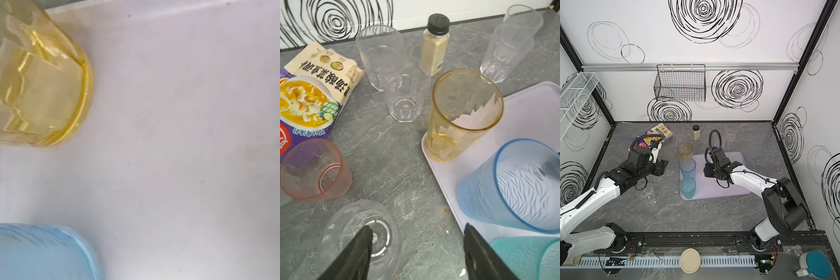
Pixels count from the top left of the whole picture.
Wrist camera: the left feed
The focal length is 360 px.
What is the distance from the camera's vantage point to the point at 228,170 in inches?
6.23

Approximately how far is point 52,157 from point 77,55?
0.054m

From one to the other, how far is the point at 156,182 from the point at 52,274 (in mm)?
61

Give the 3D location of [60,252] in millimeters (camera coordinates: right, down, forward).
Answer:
(-35, 48, 161)

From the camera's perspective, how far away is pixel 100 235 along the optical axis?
0.185m

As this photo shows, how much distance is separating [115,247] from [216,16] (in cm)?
11.5

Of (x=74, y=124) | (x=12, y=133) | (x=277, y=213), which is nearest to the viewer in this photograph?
(x=277, y=213)

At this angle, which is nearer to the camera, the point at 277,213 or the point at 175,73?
the point at 277,213

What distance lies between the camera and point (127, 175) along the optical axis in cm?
18.2

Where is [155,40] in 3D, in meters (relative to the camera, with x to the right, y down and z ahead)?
(0.008, -0.045, 0.188)

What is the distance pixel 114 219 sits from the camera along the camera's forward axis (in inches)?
7.16

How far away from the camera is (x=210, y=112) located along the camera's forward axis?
0.548ft

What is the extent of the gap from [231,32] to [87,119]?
3.30 inches

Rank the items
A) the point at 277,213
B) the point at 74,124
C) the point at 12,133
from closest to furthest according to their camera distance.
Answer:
the point at 277,213
the point at 12,133
the point at 74,124

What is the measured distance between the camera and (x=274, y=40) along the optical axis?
15.9 centimetres

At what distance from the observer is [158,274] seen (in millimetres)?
166

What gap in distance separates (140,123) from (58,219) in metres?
0.068

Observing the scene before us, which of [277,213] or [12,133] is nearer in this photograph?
[277,213]

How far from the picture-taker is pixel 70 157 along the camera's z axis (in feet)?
0.659

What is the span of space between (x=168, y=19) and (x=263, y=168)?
84 millimetres

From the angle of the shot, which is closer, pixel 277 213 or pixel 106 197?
pixel 277 213

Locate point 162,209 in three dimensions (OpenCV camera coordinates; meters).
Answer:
(0.011, 0.032, 0.170)

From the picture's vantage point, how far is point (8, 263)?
13.4cm
